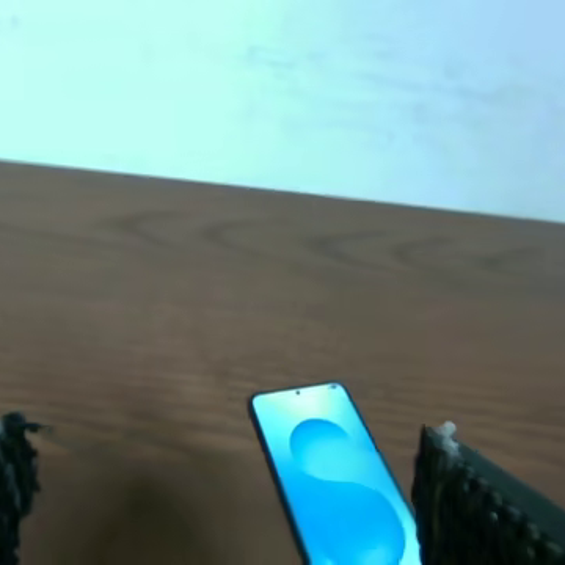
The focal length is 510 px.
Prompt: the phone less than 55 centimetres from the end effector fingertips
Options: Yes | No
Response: Yes

